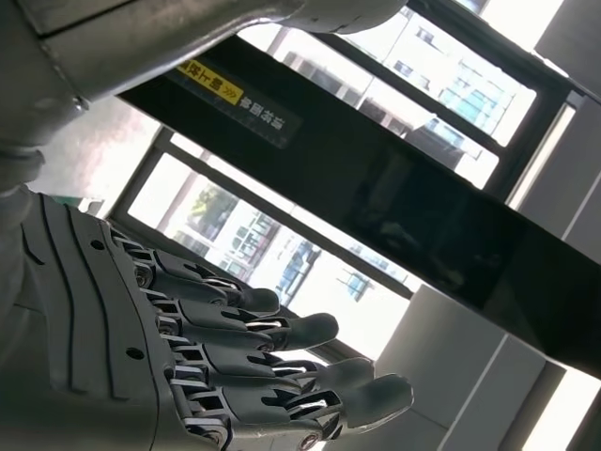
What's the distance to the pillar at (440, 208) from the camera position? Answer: 50.7 cm
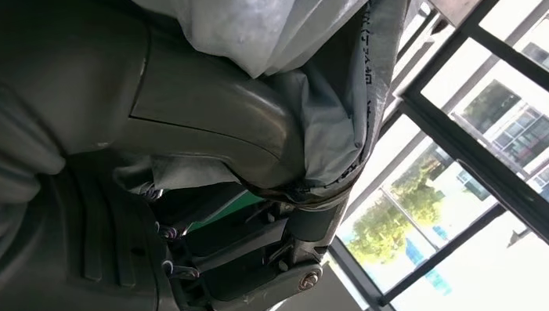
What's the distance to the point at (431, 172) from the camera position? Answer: 205.0 cm
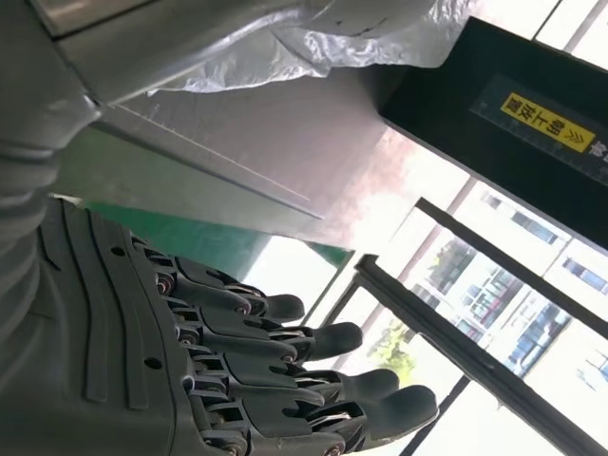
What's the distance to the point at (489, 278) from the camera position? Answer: 221.4 cm
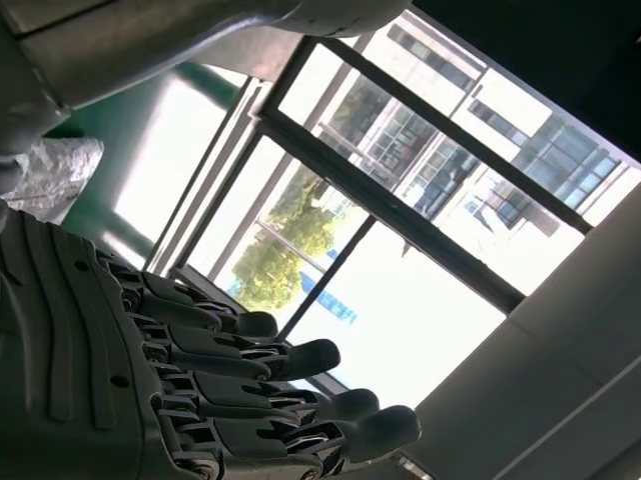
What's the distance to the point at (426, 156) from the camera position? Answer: 240.3 cm
